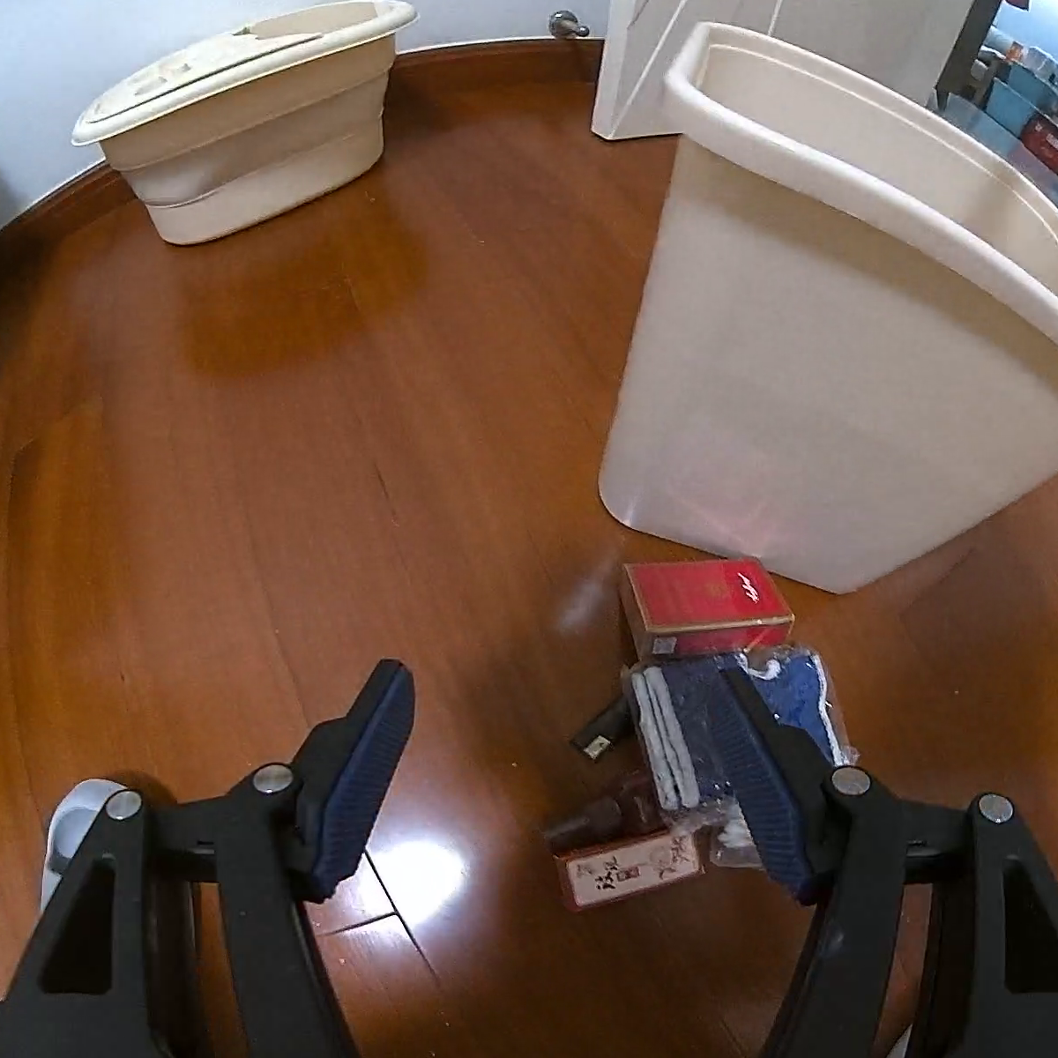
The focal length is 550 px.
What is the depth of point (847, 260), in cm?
13.8
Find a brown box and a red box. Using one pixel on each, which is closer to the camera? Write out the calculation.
Brown box: pixel (626, 868), depth: about 21.0 cm
Red box: pixel (705, 607), depth: about 27.1 cm
Compare the depths: 21.0 < 27.1
Answer: brown box
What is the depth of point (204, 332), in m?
0.372
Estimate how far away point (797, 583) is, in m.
0.327
